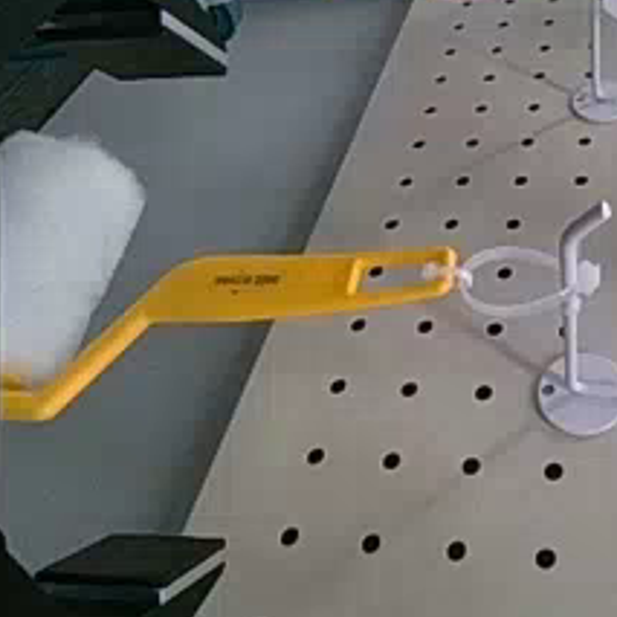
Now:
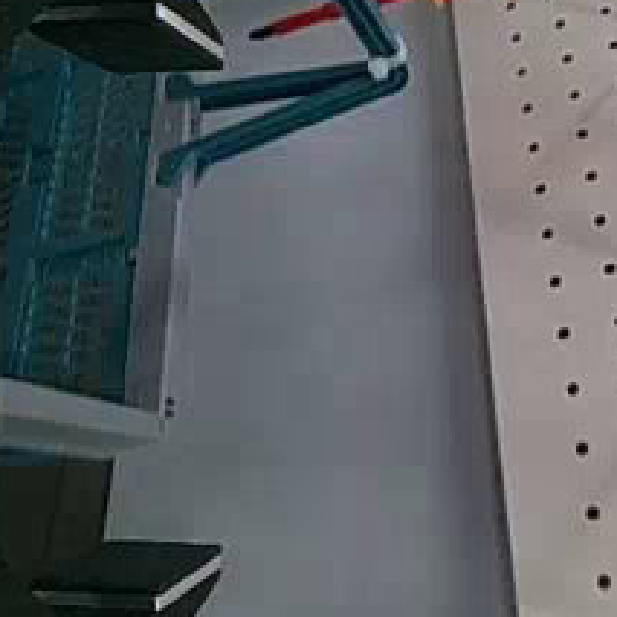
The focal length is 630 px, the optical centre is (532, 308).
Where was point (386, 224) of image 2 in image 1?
[234, 230]
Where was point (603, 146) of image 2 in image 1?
[479, 197]
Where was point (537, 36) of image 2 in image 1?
[461, 83]
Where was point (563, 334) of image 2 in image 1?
[337, 387]
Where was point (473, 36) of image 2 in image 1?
[400, 69]
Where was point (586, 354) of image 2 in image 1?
[351, 418]
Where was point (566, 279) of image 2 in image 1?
[371, 325]
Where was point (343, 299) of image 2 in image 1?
hidden
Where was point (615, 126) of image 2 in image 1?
[501, 181]
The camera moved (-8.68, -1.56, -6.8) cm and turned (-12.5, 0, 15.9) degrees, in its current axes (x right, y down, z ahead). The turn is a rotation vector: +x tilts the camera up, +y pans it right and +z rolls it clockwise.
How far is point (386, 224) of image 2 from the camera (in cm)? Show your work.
Match in image 1: (234, 230)
Lens distortion: small
Corrected for the turn = (234, 230) rotated by (12.5, 0, -15.9) degrees = (193, 176)
Disparity in x = 193 − 386 = -193 px
Pixels from centre = 193 − 532 = -339 px
Depth = (focal length × move right − pixels from centre × move ahead) ÷ disparity = (630 × (-8.68) − (-339) × (-6.8)) ÷ (-193) = (-5468.4 − 2305.2) ÷ (-193) = -7773.6 ÷ (-193) = 40.3 cm
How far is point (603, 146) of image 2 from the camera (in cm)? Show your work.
Match in image 1: (479, 197)
Lens distortion: small
Corrected for the turn = (479, 197) rotated by (12.5, 0, -15.9) degrees = (426, 70)
Disparity in x = 426 − 603 = -177 px
Pixels from centre = 426 − 532 = -106 px
Depth = (focal length × move right − pixels from centre × move ahead) ÷ disparity = (630 × (-8.68) − (-106) × (-6.8)) ÷ (-177) = (-5468.4 − 720.8) ÷ (-177) = -6189.2 ÷ (-177) = 35.0 cm
